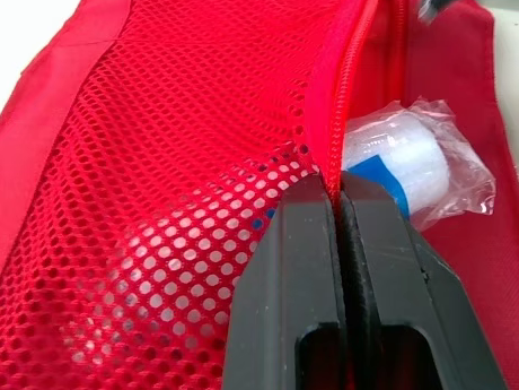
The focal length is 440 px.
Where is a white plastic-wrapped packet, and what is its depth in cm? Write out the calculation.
Location: (411, 149)
Opposite edges: (378, 110), (446, 216)
Size in pixels = √((446 - 378)² + (216 - 110)²) = 126 px
Actual size ≈ 3.6 cm
Depth = focal length · actual size / size in pixels = 440 · 3.6 / 126 = 12.6 cm
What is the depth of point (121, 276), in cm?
10.1
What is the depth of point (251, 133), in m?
0.12
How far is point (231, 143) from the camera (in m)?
0.12
